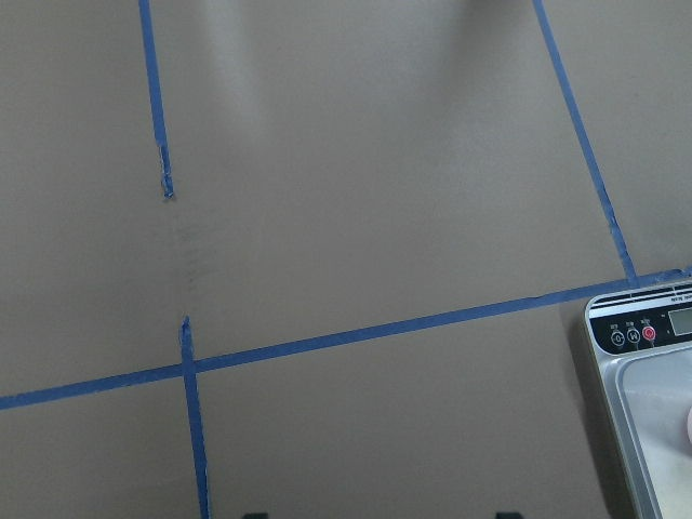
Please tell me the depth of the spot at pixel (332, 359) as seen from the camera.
42.0cm

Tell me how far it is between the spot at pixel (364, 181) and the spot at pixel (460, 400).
21.0cm

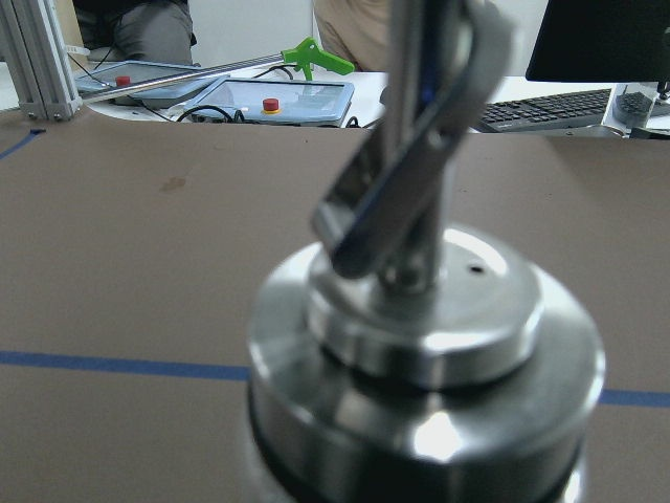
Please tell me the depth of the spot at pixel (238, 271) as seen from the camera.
35.8cm

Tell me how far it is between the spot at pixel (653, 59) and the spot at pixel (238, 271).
66.2cm

